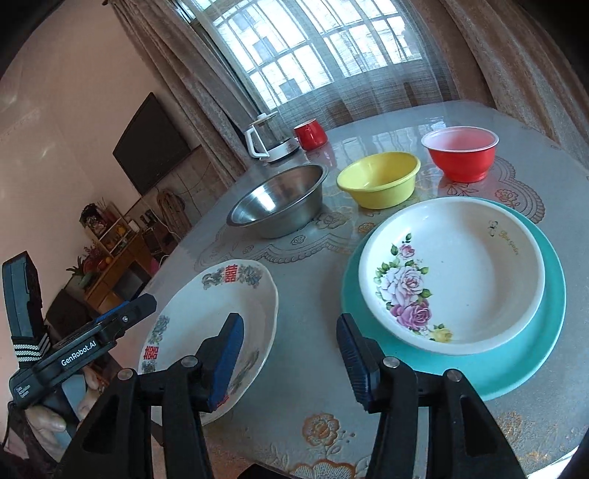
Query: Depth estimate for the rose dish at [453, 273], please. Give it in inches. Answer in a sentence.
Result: The camera is 5.8 inches from the rose dish at [453, 273].
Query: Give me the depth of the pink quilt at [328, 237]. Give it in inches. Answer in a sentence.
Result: I don't see the pink quilt anywhere in the frame.
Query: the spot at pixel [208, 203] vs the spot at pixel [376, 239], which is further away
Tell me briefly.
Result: The spot at pixel [208, 203].
